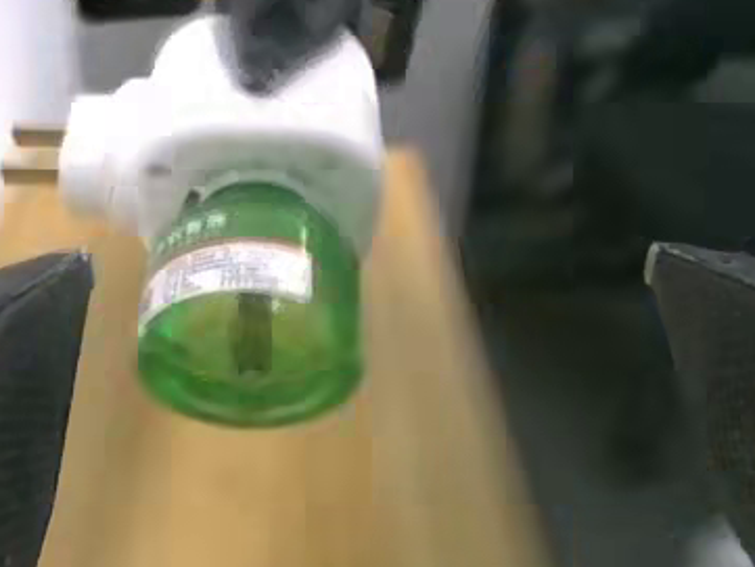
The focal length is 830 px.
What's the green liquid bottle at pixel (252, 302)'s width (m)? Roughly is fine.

0.04 m or so.

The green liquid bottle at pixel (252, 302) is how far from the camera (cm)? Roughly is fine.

The camera is 15 cm from the green liquid bottle at pixel (252, 302).

